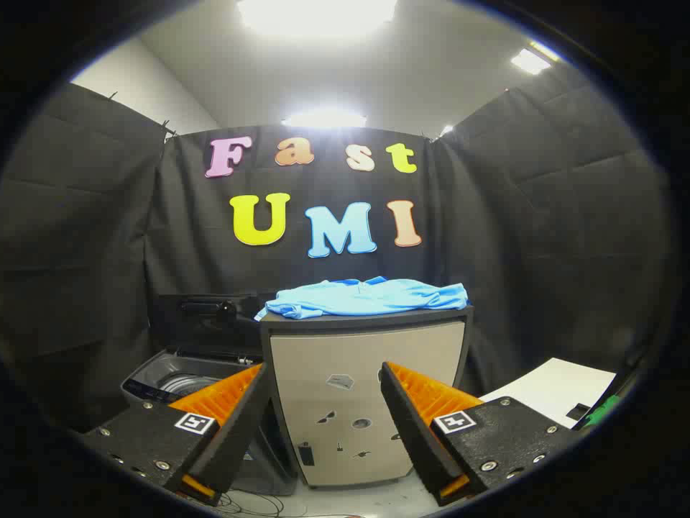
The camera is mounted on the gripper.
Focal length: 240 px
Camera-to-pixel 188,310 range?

About 22.7 inches.

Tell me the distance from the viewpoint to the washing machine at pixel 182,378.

Around 20.9 inches.

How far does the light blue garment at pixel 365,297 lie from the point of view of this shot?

It's 17.5 inches away.

